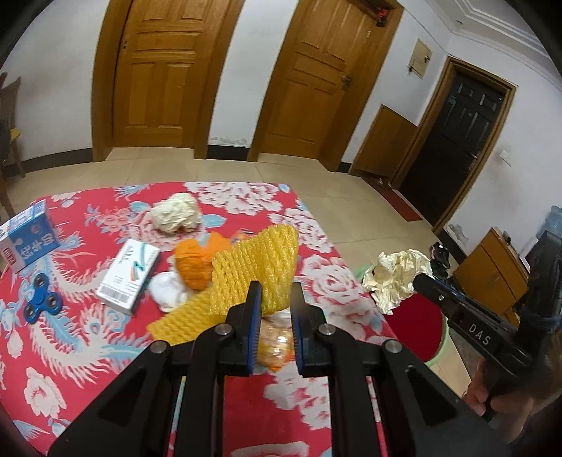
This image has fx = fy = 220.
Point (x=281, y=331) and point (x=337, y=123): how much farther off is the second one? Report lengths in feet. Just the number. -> 5.8
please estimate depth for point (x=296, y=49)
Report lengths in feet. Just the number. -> 4.4
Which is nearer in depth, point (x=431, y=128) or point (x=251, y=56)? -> point (x=251, y=56)
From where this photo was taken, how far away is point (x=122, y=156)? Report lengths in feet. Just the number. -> 4.4
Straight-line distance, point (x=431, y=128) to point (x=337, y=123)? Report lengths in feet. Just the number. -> 4.3
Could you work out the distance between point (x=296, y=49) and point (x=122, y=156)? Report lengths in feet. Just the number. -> 5.5
